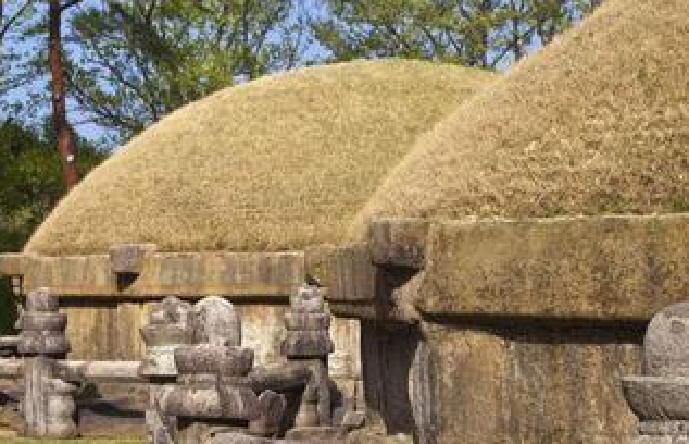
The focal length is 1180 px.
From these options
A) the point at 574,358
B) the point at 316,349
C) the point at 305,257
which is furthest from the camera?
the point at 305,257

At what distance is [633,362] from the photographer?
6.12 m

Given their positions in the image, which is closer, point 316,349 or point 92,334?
point 316,349

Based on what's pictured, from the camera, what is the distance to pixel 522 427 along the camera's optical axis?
21.7 feet

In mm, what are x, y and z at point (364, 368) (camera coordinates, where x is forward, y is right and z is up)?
(9665, 160, -1205)

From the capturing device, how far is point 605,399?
6248 millimetres

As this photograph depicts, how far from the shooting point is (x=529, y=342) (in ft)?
21.6

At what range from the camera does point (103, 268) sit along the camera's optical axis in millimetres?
14696

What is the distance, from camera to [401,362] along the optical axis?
8.47 metres

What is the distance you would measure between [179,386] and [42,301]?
589cm

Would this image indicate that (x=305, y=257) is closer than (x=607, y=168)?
No

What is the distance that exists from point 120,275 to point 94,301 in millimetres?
837

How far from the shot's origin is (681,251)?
591 cm

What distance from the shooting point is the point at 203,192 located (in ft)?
50.8

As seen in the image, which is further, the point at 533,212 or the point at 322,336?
the point at 322,336

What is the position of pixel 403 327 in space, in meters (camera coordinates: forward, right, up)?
(7.94, 0.39, -0.71)

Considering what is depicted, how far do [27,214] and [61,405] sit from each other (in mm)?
19722

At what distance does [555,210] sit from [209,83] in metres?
22.8

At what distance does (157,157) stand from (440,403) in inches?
408

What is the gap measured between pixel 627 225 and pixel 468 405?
1.49m

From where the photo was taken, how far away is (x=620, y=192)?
255 inches

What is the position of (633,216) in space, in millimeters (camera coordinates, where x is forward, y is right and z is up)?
(6138, 1467, 22)

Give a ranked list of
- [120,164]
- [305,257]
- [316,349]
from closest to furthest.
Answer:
[316,349], [305,257], [120,164]
